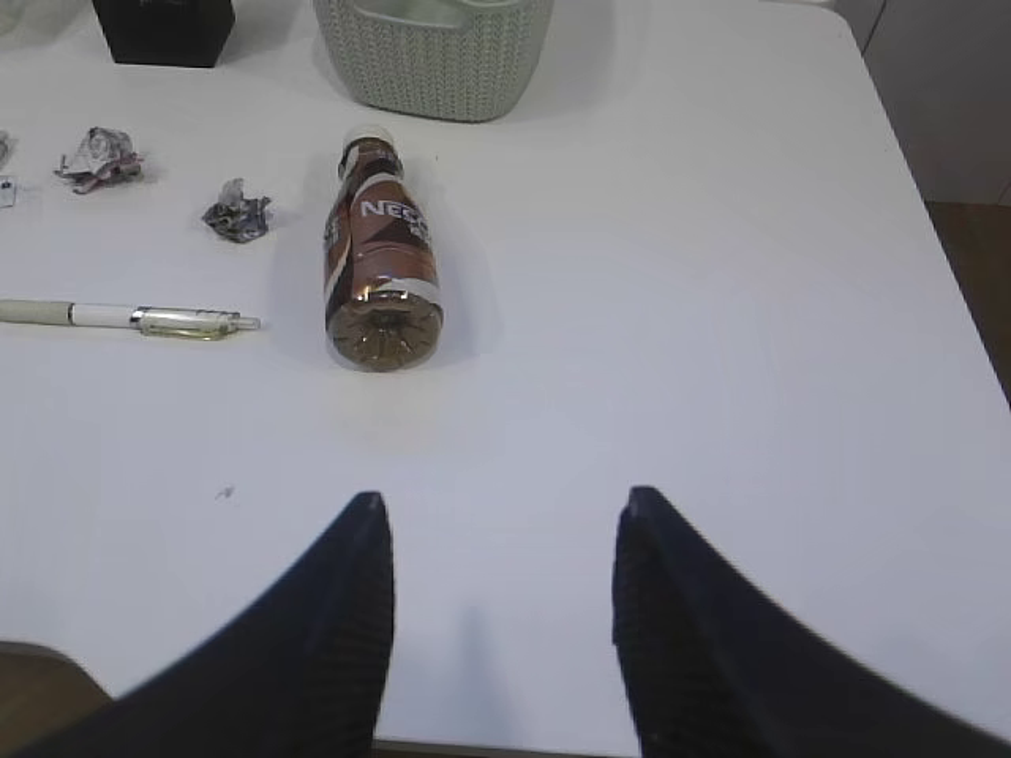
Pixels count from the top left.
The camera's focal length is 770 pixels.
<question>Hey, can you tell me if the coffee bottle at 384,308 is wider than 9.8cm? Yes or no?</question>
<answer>No</answer>
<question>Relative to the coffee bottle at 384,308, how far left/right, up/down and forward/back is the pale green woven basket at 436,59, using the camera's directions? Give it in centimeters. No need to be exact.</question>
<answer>right: 1, then up: 16, then forward: 12</answer>
